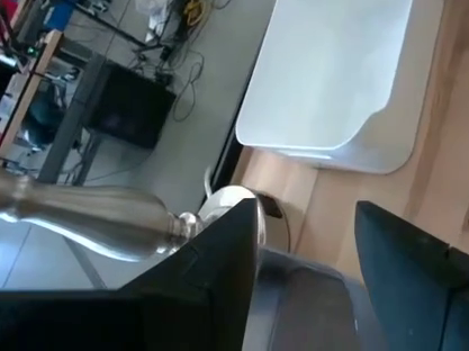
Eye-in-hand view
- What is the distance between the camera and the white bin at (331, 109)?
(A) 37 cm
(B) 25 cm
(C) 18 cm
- (A)
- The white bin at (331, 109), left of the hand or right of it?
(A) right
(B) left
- (A)
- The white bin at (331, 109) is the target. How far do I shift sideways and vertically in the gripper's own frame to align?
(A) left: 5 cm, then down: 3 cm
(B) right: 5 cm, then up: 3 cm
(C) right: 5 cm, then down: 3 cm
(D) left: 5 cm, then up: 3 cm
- (C)
